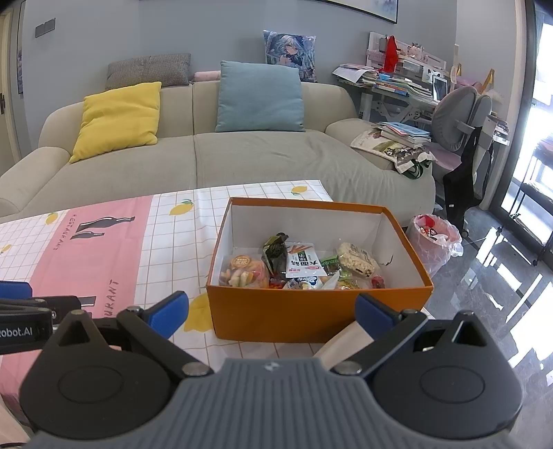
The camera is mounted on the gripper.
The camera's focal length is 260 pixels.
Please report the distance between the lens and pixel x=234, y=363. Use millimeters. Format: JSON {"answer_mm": 58}
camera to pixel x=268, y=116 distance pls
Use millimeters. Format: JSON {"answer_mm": 1185}
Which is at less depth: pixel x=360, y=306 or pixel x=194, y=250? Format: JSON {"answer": "pixel x=360, y=306"}
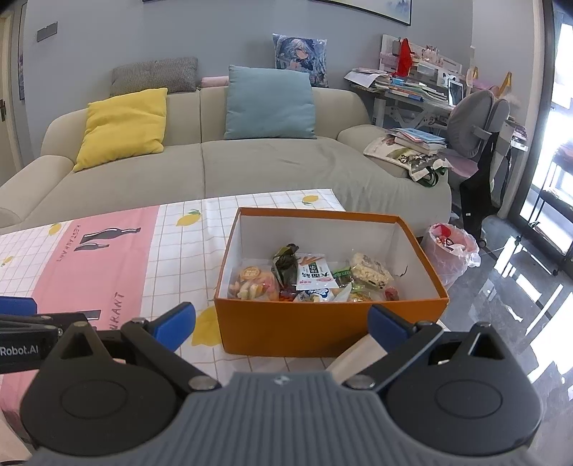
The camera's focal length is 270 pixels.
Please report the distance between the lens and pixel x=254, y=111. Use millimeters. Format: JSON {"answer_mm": 1168}
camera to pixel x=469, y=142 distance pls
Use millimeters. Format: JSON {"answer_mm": 1020}
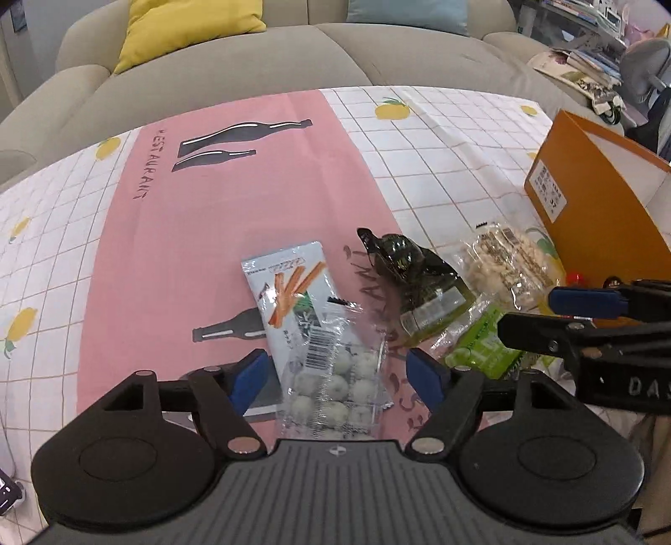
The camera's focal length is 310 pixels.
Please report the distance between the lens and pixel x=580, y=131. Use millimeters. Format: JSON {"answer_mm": 204}
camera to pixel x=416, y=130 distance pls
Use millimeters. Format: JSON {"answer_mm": 368}
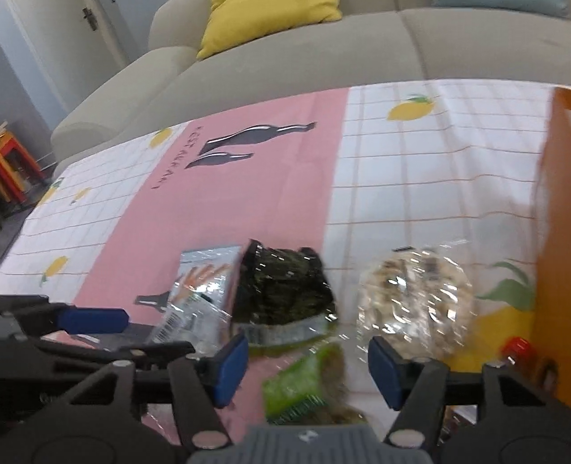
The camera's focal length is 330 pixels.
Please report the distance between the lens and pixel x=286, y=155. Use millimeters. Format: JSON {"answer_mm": 391}
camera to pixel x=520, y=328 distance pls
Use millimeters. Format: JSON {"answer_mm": 173}
